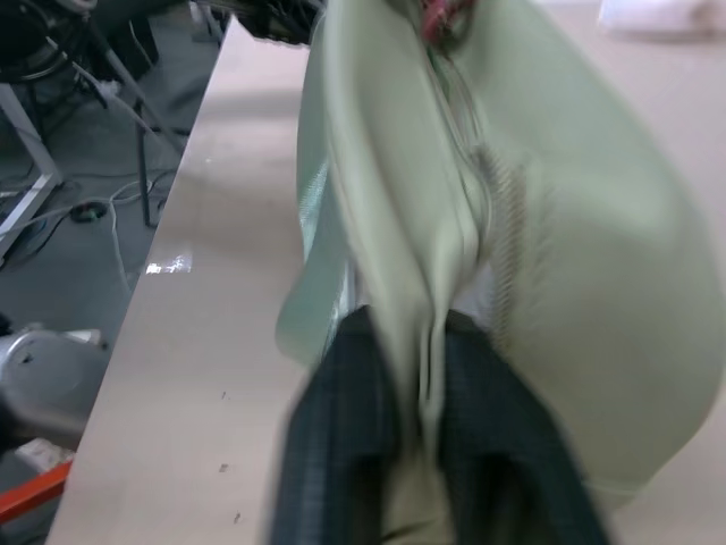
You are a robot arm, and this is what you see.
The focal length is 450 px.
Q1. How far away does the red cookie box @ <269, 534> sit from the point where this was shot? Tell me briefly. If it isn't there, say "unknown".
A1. unknown

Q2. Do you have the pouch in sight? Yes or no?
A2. Yes

